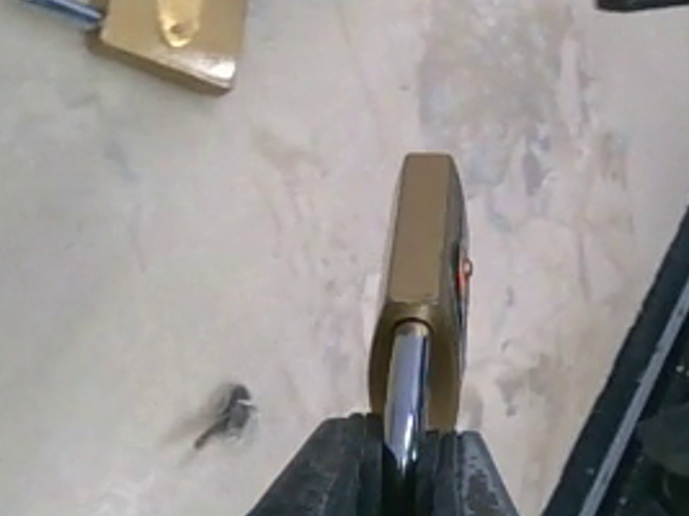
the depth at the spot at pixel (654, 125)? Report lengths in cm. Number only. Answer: 58.5
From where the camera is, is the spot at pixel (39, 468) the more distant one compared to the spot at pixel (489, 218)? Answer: no
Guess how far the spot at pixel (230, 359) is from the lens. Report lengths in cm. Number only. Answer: 39.1
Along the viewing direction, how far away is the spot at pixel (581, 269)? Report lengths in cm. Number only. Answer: 52.4
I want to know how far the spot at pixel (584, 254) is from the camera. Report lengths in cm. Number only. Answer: 52.6
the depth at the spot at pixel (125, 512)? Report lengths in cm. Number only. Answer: 35.7
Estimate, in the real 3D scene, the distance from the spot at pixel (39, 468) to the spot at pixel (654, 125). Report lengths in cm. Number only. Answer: 37.8
